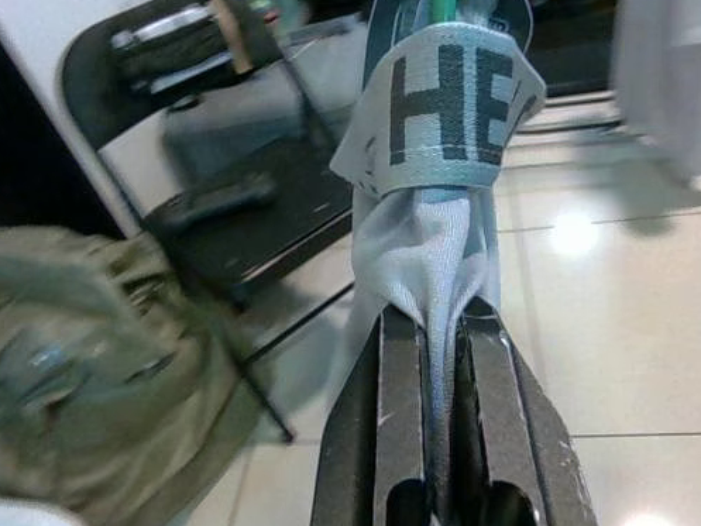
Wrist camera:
**Question:** What is the depth value of the surface at x=112, y=253? Measure in millimeters.
**Answer:** Roughly 997 millimetres.

**Question:** Which object, the surface at x=450, y=93 or the surface at x=195, y=43, has more distance to the camera?
**Answer:** It's the surface at x=195, y=43.

**Question:** Quick one: depth of the surface at x=169, y=51? Measure in millimeters.
**Answer:** Close to 1013 millimetres.

